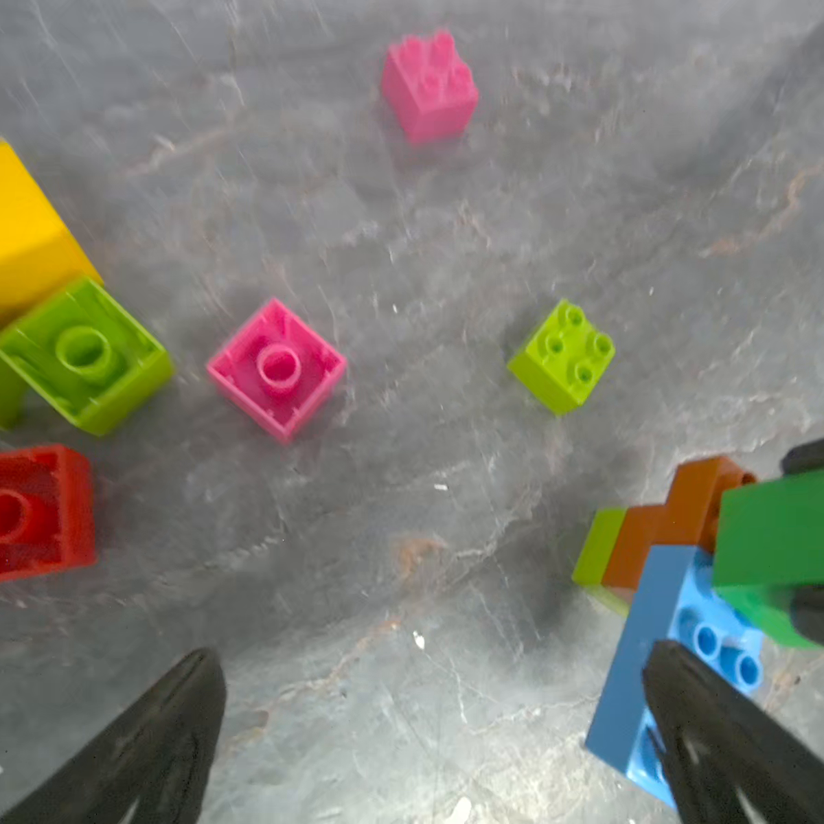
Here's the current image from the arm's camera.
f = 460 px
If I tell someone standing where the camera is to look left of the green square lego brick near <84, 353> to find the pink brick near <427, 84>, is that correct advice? No
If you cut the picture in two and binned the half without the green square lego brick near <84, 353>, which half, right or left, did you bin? Right
